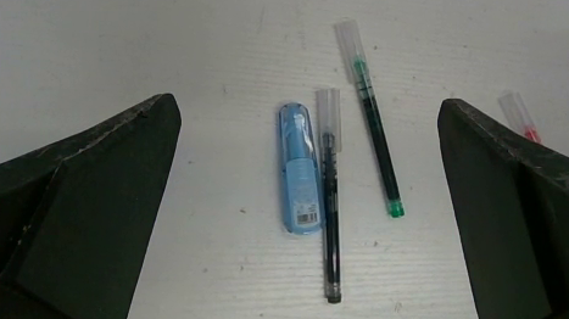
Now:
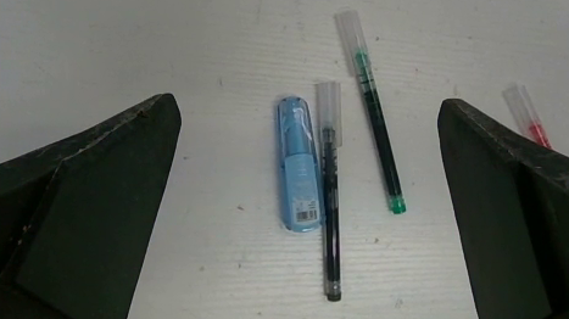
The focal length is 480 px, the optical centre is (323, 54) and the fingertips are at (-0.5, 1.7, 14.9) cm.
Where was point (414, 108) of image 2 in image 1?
[412, 115]
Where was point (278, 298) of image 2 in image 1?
[279, 300]
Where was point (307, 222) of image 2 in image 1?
[308, 224]
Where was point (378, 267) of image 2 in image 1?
[377, 270]
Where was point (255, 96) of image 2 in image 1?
[257, 103]
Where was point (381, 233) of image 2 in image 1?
[380, 236]
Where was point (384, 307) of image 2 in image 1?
[383, 310]
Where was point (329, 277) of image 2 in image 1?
[330, 279]
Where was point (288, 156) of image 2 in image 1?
[289, 160]
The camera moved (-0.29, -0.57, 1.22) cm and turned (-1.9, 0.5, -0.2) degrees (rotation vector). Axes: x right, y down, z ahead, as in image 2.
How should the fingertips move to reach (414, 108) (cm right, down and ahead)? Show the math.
In image 1: (412, 115)
Lens distortion: small
Without the rotation = (412, 115) rotated by (1.9, -0.5, 0.2) degrees = (407, 99)
Disparity in y = 99 - 108 = -9 px, too small to triangulate
Depth by eye ~ 33.8 cm
Right of the camera = (x - centre x) * depth / focal length = (414 - 323) * 33.8 / 480 = 6.4 cm
Down from the camera = (y - centre y) * depth / focal length = (108 - 54) * 33.8 / 480 = 3.8 cm
Offset = (right, down, depth) - fingertips = (6.4, 3.8, 33.8) - (-0.5, 1.7, 14.9) = (6.9, 2.1, 18.9) cm
Between the fingers? no
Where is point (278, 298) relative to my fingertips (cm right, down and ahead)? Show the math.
In image 1: (279, 300)
Lens distortion: small
Without the rotation = (279, 300) rotated by (1.9, -0.5, 0.2) degrees = (275, 280)
Disparity in y = 280 - 298 = -18 px
Pixels from centre = 280 - 54 = 226 px
Depth = (focal length * move down - pixels from centre * move ahead) / disparity = (480 * (-0.57) - 226 * 1.22) / (-18) = (-273.6 - 275.72) / (-18) = -549.32 / (-18) = 30.5 cm
Right of the camera = (x - centre x) * depth / focal length = (278 - 323) * 30.5 / 480 = -2.9 cm
Down from the camera = (y - centre y) * depth / focal length = (298 - 54) * 30.5 / 480 = 15.5 cm
Offset = (right, down, depth) - fingertips = (-2.9, 15.5, 30.5) - (-0.5, 1.7, 14.9) = (-2.4, 13.8, 15.6) cm
Between the fingers? no
